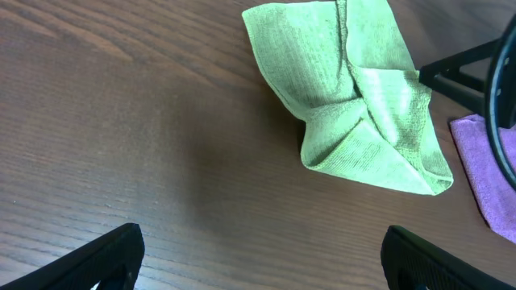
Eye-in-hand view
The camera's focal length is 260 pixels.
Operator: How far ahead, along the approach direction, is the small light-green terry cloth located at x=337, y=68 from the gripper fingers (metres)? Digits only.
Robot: 0.225
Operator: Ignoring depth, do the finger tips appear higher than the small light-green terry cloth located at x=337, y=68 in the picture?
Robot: no
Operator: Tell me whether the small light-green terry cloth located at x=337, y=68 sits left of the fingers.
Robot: no
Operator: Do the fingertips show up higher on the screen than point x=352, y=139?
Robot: no
